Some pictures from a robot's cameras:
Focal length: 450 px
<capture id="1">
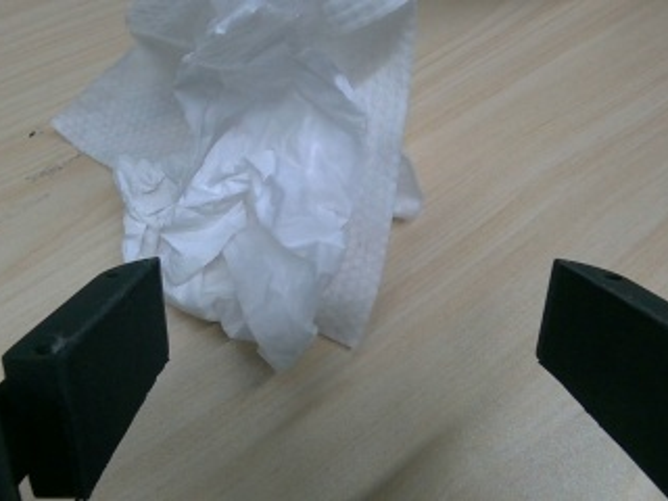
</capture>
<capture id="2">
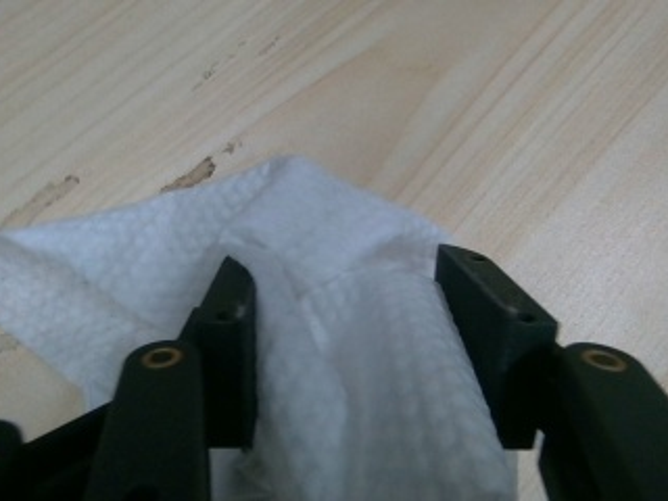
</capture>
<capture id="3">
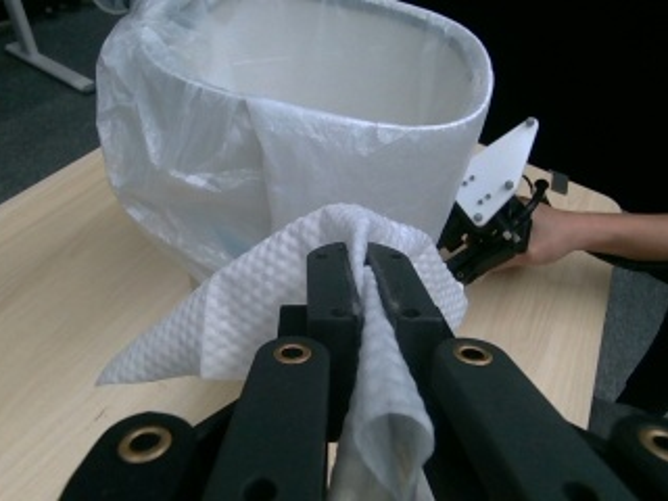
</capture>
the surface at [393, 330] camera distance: 8.3cm
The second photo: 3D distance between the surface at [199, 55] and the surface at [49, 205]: 6.0cm
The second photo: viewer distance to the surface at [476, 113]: 13.0cm
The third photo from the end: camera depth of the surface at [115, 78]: 19.9cm
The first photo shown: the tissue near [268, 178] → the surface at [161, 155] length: 6.8cm
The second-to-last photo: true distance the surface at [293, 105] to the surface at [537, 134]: 6.9cm
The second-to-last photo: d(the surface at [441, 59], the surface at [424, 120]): 2.1cm
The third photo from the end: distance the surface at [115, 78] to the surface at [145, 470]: 16.5cm
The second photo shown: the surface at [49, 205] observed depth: 11.8cm
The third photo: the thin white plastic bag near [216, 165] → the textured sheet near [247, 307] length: 11.7cm
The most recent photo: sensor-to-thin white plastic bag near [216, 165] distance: 23.5cm
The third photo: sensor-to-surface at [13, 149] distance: 149.7cm
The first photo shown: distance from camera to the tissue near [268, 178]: 13.4cm
